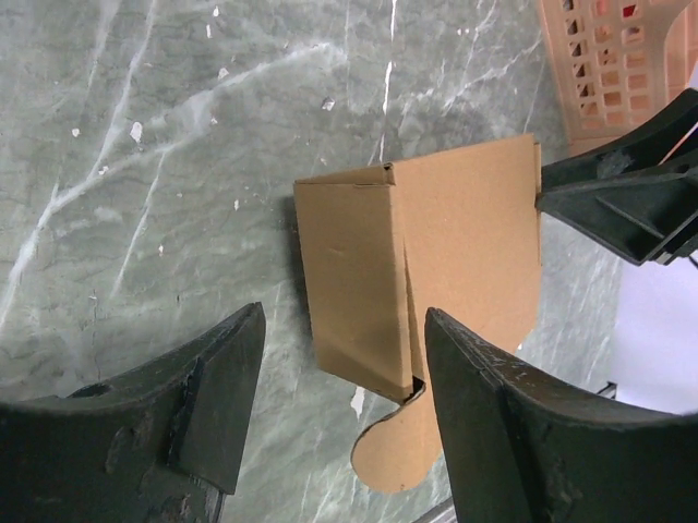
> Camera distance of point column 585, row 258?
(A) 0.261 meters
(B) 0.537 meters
B
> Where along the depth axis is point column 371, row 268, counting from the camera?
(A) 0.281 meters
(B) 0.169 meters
B
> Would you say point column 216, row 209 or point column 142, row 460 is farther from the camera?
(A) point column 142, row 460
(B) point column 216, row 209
B
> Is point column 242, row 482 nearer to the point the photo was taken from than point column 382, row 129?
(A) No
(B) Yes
B
